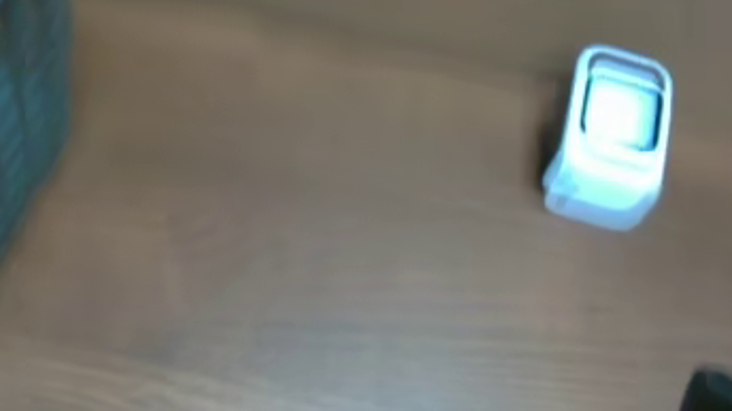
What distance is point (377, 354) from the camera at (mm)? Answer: 536
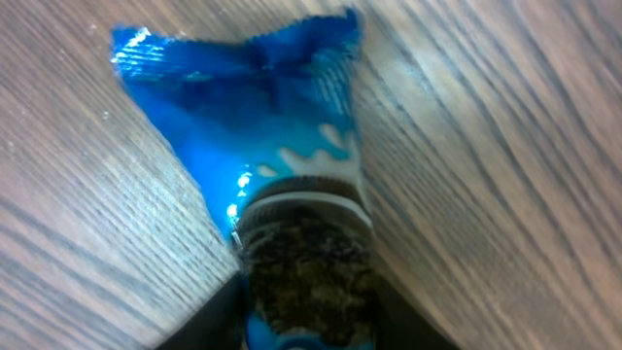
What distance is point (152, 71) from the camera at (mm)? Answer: 94
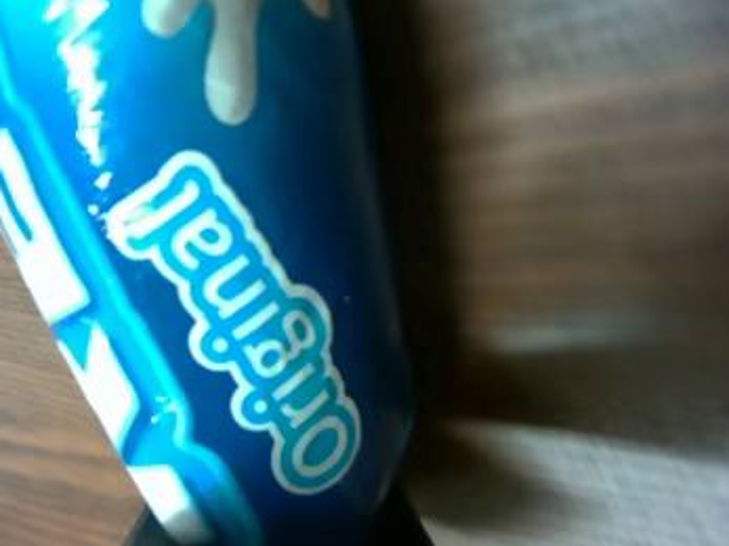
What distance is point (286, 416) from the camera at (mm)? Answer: 65
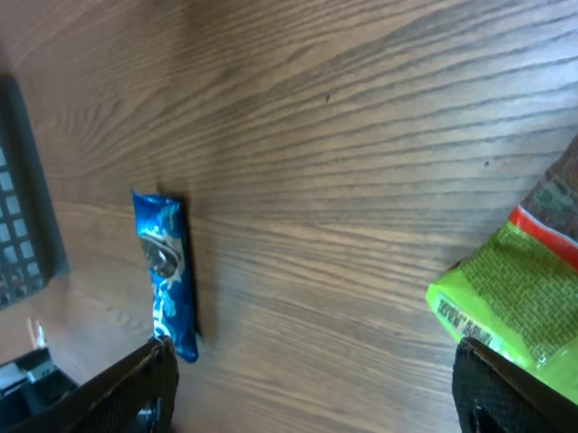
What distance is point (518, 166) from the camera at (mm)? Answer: 183
